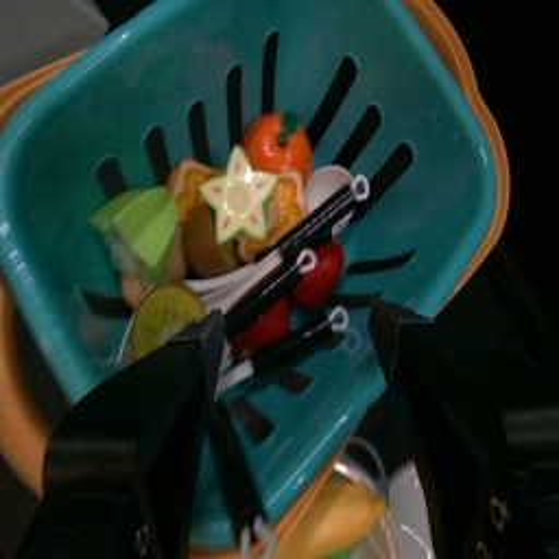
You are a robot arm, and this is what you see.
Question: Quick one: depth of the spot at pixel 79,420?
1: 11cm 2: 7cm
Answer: 2

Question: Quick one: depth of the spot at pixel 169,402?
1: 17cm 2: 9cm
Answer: 2

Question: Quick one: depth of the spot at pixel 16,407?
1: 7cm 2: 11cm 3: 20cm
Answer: 2

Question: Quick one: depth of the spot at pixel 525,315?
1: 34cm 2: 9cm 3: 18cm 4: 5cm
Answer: 1

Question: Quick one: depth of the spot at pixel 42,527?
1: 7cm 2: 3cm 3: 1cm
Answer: 1

